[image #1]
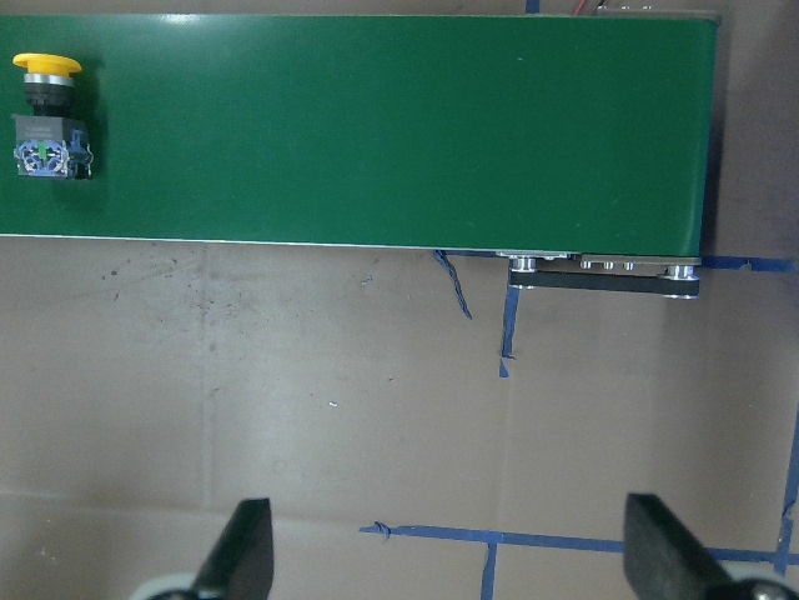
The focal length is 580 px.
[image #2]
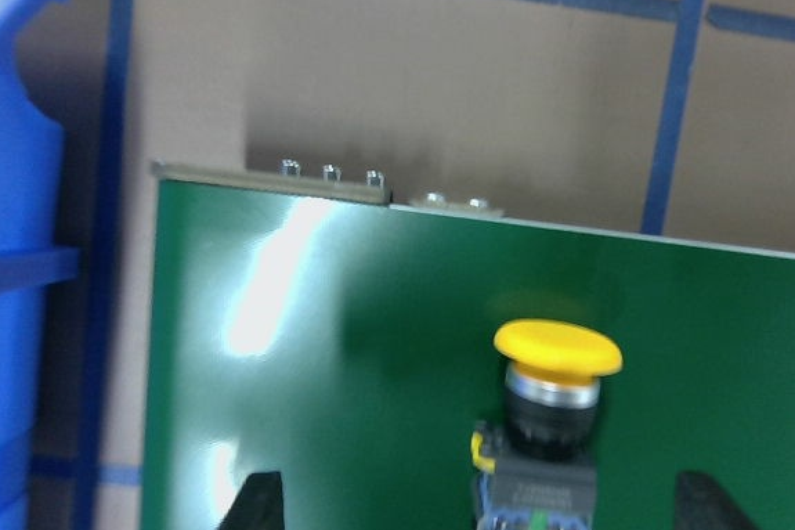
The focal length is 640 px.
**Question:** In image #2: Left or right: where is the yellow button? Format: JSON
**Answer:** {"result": "right"}

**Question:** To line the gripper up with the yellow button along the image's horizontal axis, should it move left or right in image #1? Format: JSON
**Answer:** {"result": "left"}

